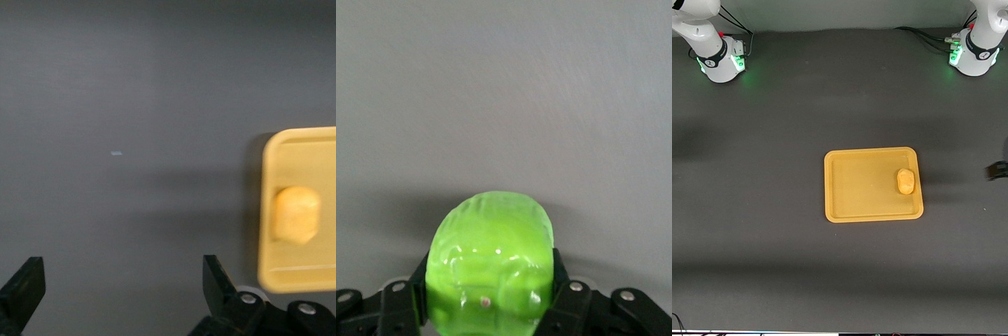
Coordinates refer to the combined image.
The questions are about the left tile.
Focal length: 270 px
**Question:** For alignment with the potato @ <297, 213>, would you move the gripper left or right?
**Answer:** right

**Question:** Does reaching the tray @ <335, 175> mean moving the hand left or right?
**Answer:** right

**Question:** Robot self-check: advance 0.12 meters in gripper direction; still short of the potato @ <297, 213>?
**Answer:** yes

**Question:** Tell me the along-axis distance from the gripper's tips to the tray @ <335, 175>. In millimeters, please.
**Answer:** 265 millimeters

